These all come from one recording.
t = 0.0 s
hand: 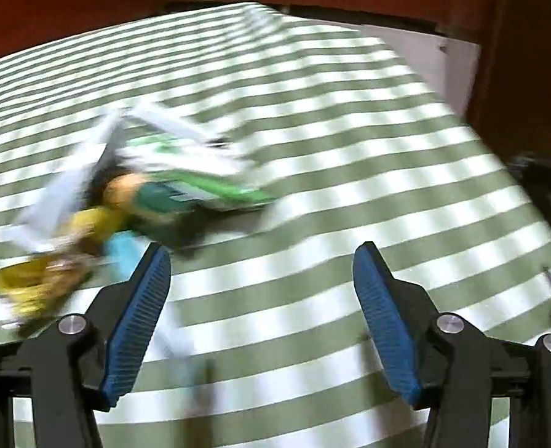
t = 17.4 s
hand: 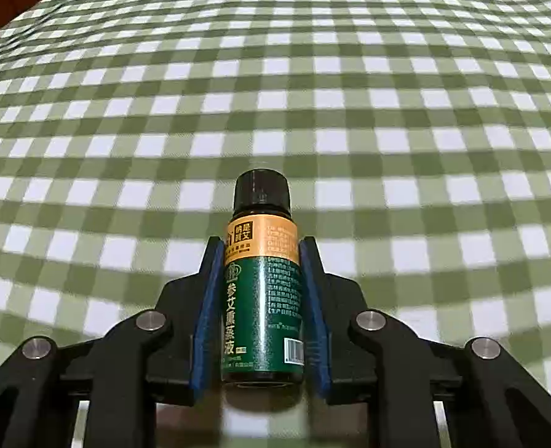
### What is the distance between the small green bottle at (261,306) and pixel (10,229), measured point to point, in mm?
They're about 137 millimeters apart.

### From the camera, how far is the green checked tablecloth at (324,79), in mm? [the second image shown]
190 millimeters.

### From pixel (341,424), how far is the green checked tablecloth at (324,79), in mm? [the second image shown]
~163 millimeters

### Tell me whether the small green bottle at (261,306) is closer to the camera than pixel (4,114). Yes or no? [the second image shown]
Yes

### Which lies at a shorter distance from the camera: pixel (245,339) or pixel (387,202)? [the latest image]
The nearer one is pixel (245,339).

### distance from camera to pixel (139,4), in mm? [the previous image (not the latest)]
The depth is 1540 millimeters.

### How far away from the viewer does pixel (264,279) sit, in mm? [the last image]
It's roughly 104 millimeters from the lens.

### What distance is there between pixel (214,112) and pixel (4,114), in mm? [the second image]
They're about 151 millimeters apart.

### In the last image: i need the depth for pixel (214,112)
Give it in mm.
Its depth is about 183 millimeters.

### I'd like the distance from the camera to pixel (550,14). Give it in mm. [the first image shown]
Its depth is about 393 millimeters.

